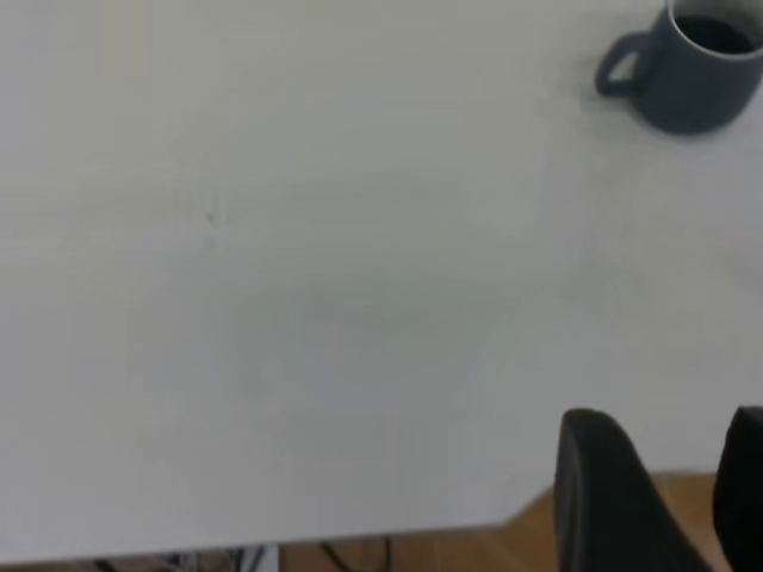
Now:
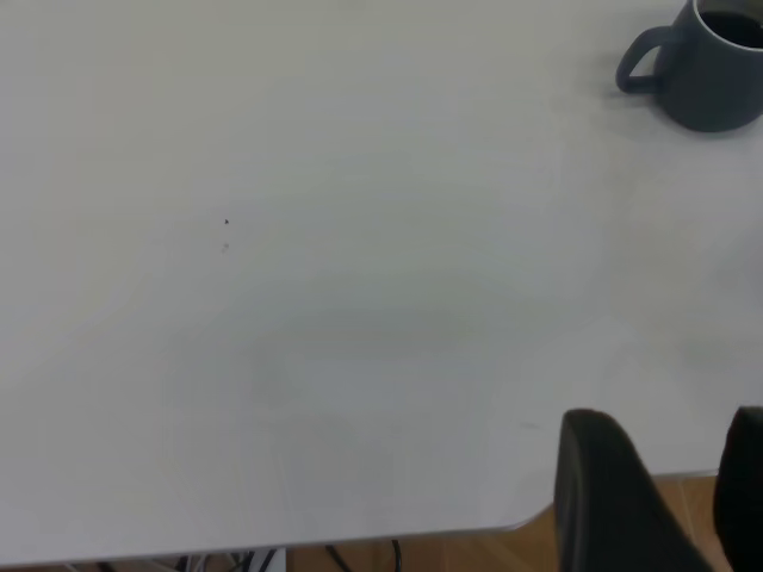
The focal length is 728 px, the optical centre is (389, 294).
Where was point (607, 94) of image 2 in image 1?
[586, 96]
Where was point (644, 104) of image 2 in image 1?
[622, 106]
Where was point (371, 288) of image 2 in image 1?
[356, 291]
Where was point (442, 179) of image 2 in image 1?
[426, 182]
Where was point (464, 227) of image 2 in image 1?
[447, 229]
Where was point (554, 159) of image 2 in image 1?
[535, 162]
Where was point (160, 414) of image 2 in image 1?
[149, 416]
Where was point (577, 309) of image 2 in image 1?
[558, 309]
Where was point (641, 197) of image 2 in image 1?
[620, 198]
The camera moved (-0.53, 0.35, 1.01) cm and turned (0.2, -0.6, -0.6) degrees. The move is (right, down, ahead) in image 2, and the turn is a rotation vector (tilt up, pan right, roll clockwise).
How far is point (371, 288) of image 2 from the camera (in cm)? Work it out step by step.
In image 1: (356, 291)
Lens distortion: small
With the camera's turn undone = (356, 291) rotated by (-0.2, 0.6, 0.6) degrees = (364, 293)
Parallax in x = 364 − 371 = -7 px, too small to triangulate
Depth by eye ≈ 52.0 cm
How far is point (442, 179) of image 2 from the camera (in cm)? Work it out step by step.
In image 1: (426, 182)
Lens distortion: small
With the camera's turn undone = (426, 182) rotated by (-0.2, 0.6, 0.6) degrees = (435, 185)
Parallax in x = 435 − 442 = -7 px, too small to triangulate
Depth by eye ≈ 55.7 cm
